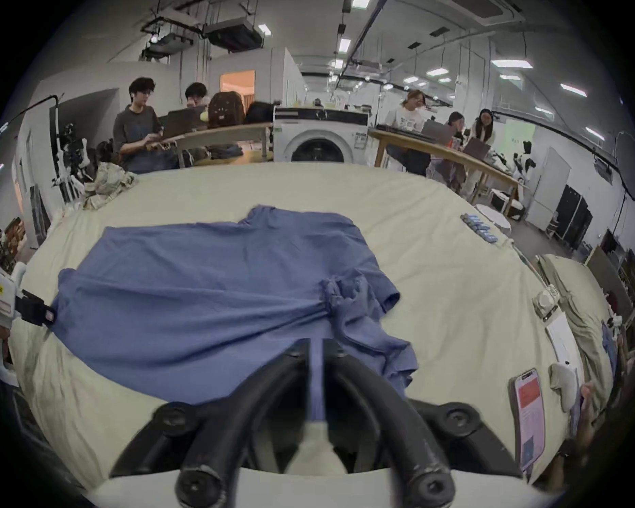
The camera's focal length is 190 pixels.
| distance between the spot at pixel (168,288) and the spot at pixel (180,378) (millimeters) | 126 |
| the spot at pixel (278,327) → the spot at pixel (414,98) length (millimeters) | 2354 |
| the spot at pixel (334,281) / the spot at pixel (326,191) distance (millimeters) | 346 |
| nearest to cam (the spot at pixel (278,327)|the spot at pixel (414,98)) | spot at pixel (278,327) |
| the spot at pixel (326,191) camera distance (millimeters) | 516 |
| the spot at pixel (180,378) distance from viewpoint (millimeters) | 137 |
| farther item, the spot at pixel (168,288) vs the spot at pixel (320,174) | spot at pixel (320,174) |
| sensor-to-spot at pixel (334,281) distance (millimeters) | 238 |
